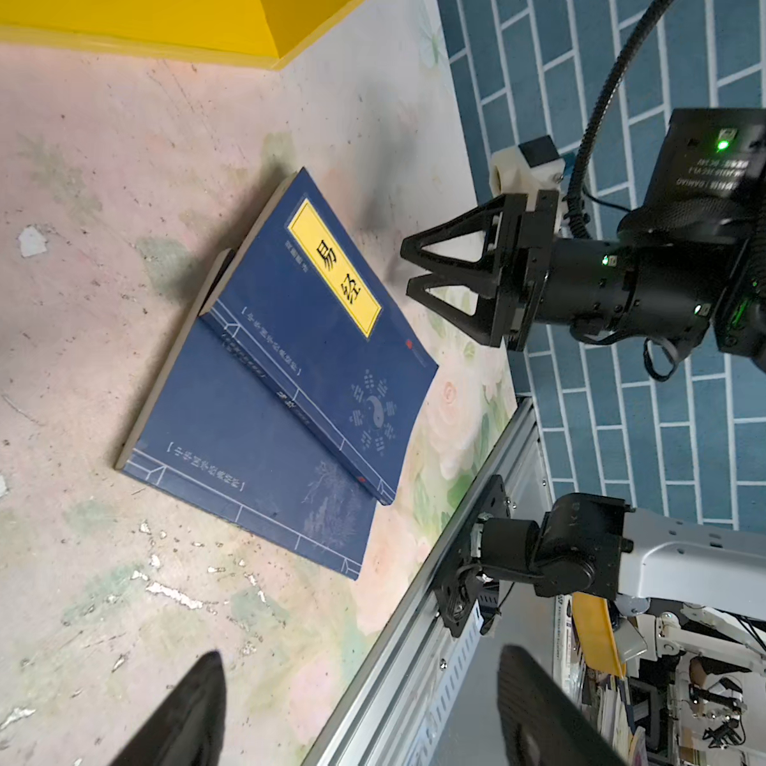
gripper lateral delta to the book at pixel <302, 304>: Left 3.3 cm
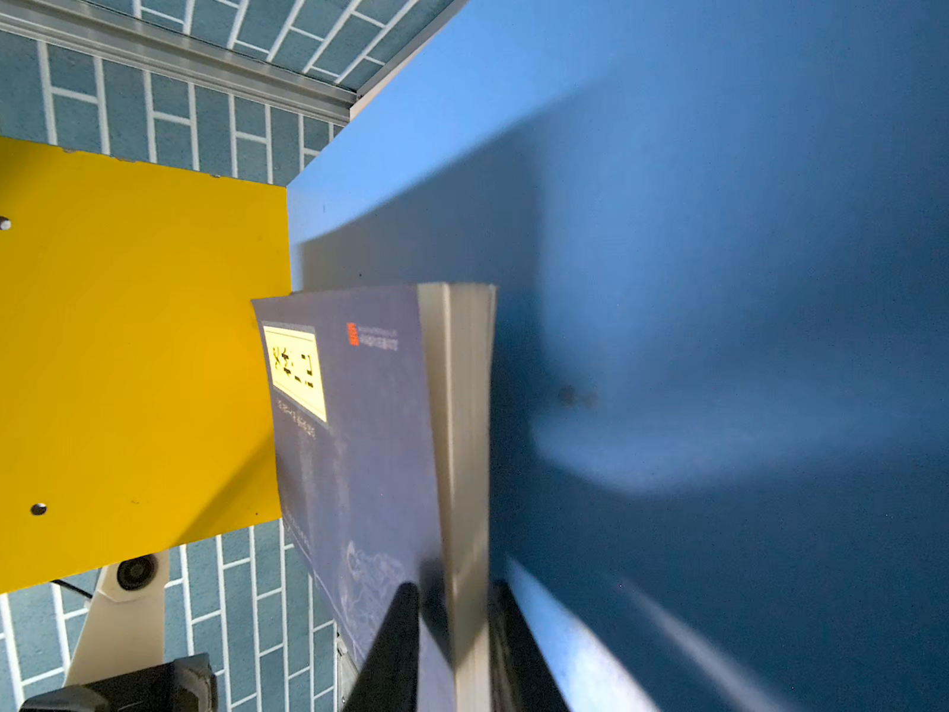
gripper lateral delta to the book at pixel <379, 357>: Left 1.5 cm
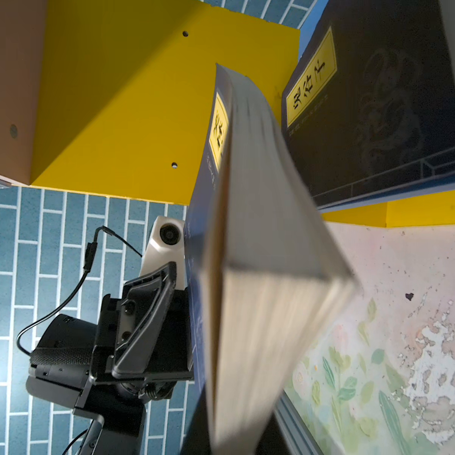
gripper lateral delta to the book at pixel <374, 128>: Right 8.6 cm
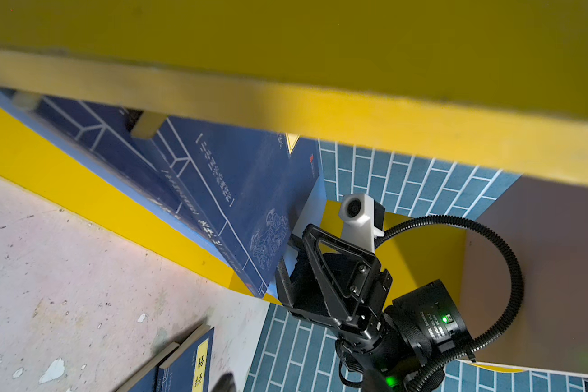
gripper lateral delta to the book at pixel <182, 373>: Left 16.1 cm
